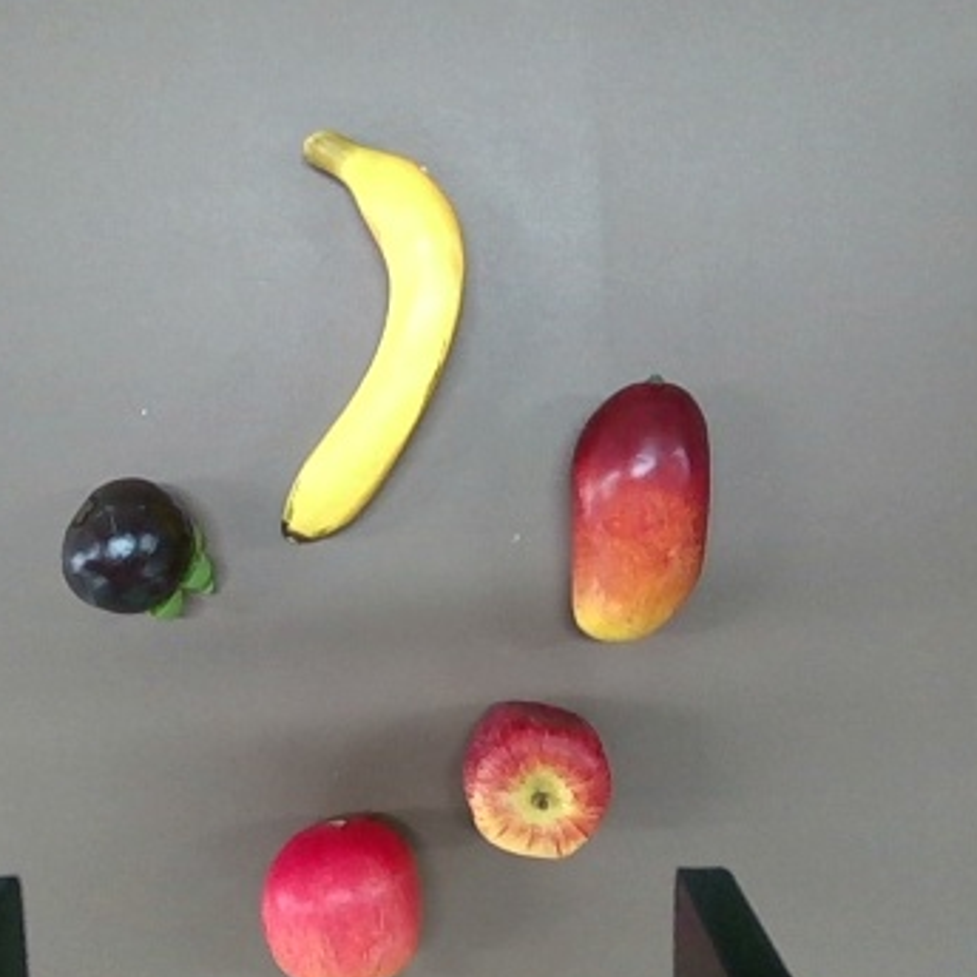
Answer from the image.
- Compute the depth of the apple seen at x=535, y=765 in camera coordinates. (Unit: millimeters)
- 490 millimeters
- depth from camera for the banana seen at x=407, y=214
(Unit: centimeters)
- 49.7 centimeters
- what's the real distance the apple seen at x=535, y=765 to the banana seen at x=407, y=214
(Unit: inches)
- 10.0 inches
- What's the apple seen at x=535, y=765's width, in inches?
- 2.6 inches
